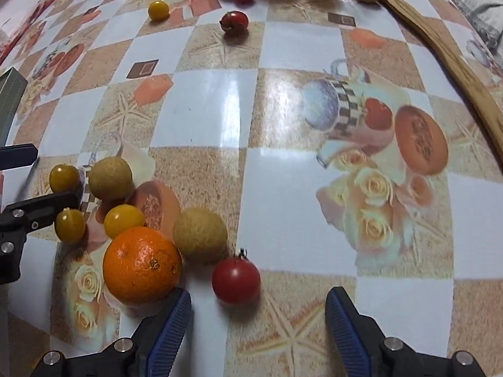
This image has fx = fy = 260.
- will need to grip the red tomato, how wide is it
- 2.2 cm
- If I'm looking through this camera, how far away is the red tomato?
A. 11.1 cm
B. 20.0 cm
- A.
